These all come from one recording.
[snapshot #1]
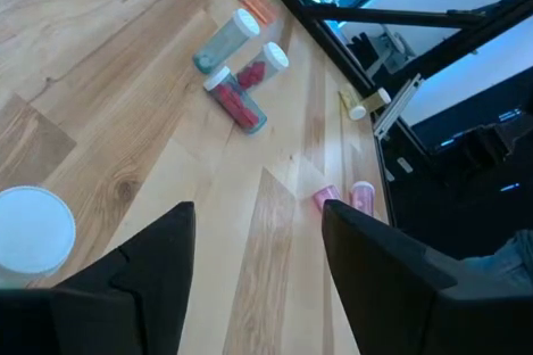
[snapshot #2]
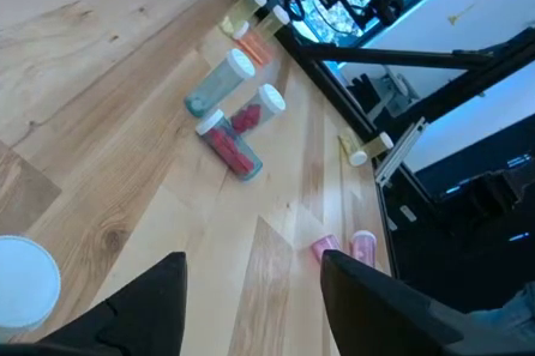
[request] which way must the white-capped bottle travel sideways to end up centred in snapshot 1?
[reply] Right.
